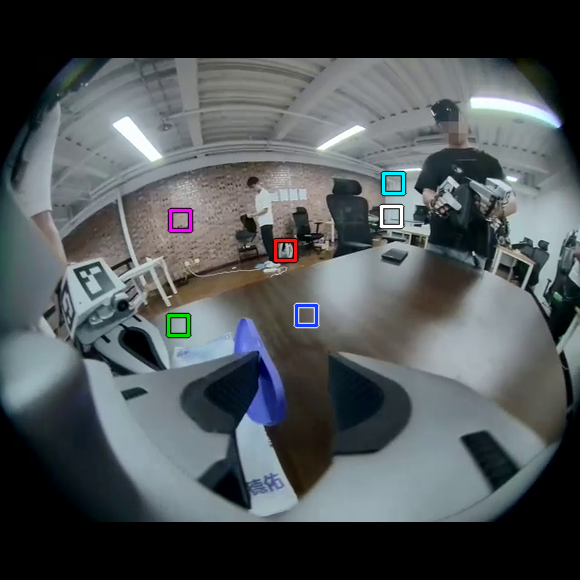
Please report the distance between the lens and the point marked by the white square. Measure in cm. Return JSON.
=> {"result_cm": 448}
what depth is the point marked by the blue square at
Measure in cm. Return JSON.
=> {"result_cm": 26}
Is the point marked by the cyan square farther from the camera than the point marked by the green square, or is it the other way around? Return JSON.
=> {"result": "point marked by the cyan square"}
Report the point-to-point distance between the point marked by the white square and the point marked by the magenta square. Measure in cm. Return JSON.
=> {"result_cm": 703}
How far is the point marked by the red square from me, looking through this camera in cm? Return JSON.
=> {"result_cm": 291}
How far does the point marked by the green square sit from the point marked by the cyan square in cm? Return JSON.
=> {"result_cm": 697}
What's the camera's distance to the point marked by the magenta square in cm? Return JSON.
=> {"result_cm": 239}
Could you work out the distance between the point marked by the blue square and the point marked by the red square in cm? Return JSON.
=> {"result_cm": 278}
